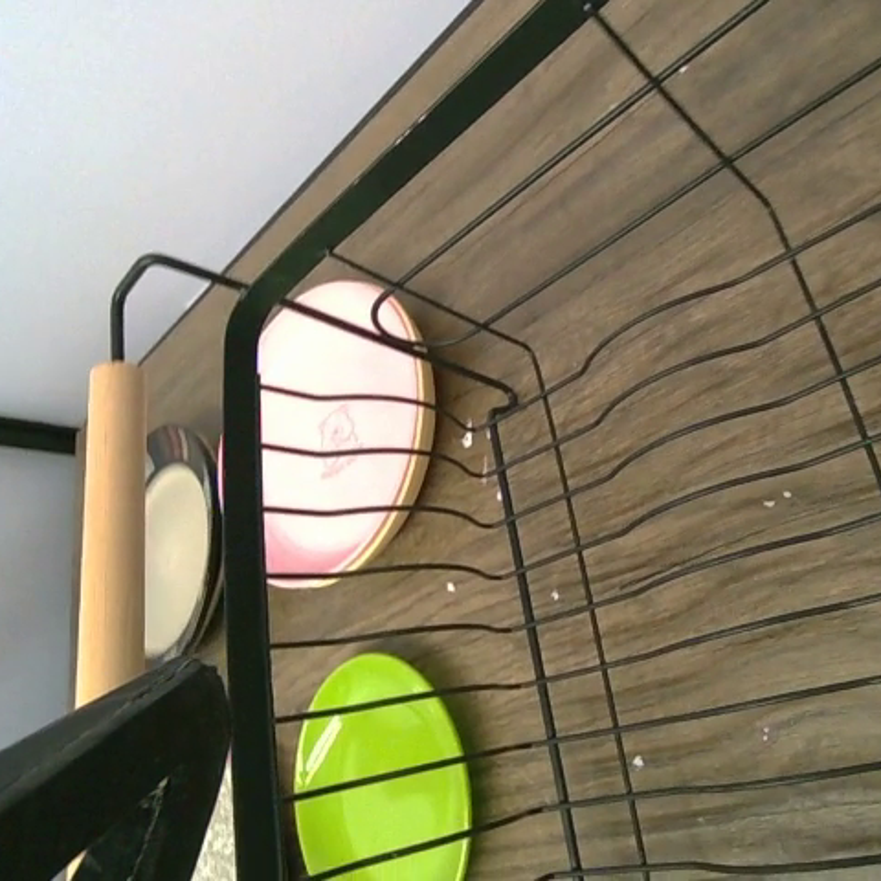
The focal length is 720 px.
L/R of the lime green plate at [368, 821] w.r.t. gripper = left
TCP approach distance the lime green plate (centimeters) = 20.4
